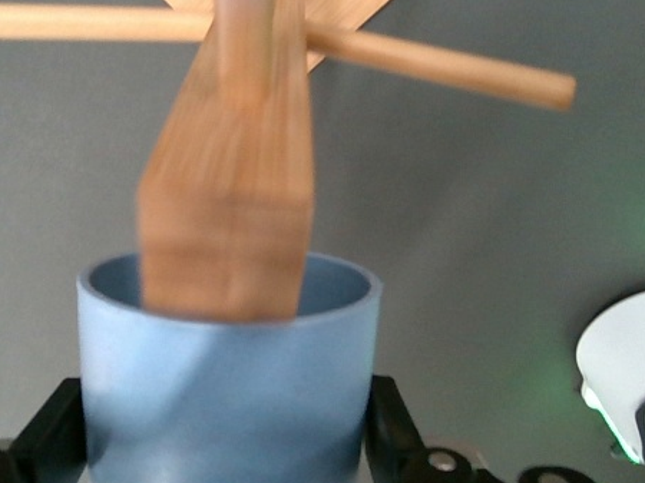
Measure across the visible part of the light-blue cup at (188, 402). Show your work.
Real span ≈ 6.6 cm
Edges: (83, 402), (366, 402)
Apparent span = 366 - 83 = 283 px
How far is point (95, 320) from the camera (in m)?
0.119
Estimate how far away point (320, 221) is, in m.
0.495
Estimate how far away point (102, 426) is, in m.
0.125
